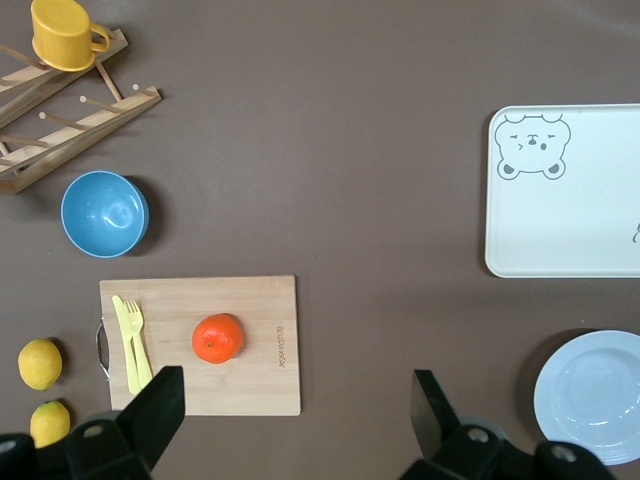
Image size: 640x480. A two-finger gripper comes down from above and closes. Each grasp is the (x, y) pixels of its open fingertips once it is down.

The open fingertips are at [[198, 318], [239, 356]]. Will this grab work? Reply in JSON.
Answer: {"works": true}

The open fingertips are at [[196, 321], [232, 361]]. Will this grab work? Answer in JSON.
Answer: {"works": true}

